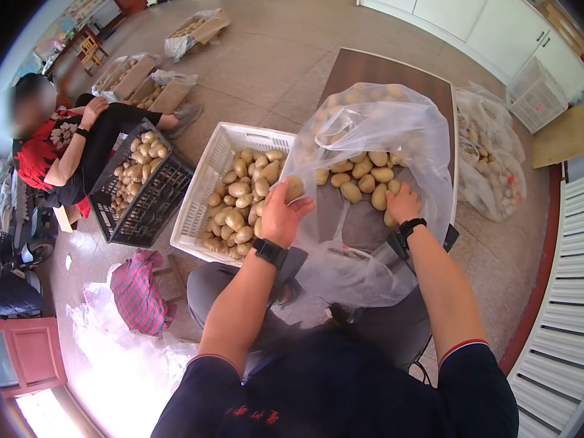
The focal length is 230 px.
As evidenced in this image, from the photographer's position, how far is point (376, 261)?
0.557 meters

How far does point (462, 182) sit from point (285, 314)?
98.5 cm

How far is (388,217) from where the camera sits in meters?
0.565

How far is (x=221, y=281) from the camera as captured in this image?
43.5 centimetres

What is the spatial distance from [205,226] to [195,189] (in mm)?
182

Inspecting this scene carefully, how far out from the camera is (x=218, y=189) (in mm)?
860

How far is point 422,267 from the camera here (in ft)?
1.256

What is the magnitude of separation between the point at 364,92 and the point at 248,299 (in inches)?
27.57

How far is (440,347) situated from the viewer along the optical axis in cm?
25.7

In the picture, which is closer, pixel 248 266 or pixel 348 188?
pixel 248 266

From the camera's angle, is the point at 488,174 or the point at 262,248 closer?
the point at 262,248

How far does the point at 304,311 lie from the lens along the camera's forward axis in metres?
0.852

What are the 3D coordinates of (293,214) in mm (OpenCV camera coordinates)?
(4, -10, 482)

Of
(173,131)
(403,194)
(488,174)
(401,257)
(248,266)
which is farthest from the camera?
(173,131)

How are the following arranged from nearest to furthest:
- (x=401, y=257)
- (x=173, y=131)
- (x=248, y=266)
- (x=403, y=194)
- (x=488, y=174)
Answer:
(x=248, y=266) → (x=401, y=257) → (x=403, y=194) → (x=488, y=174) → (x=173, y=131)

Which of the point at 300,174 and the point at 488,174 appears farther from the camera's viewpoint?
the point at 488,174

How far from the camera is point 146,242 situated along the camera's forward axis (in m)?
0.928

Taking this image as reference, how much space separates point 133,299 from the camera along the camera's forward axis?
0.684 m

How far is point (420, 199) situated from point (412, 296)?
0.283 meters

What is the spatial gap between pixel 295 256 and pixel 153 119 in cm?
97.3

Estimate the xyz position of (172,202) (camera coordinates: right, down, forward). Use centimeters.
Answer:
(-56.0, -8.1, 95.0)

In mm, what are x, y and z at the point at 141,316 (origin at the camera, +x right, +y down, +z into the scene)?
(-598, 372, 677)

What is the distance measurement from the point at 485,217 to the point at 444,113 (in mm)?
562
